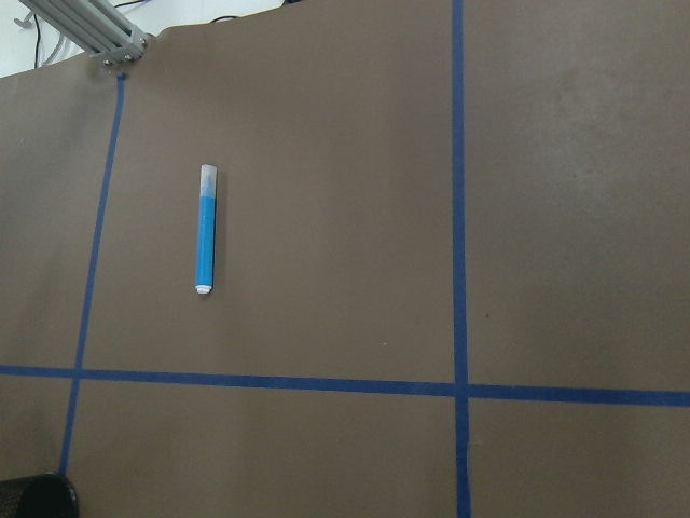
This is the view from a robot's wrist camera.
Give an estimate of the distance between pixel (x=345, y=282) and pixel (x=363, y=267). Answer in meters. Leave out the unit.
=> 0.021
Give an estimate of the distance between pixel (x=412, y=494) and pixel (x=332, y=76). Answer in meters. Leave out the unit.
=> 0.383
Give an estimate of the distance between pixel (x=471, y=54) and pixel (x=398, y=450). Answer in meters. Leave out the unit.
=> 0.342
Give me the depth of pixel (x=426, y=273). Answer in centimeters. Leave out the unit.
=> 41.5
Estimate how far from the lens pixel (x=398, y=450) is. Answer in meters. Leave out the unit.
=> 0.397
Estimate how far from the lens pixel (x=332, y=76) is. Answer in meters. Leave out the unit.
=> 0.490
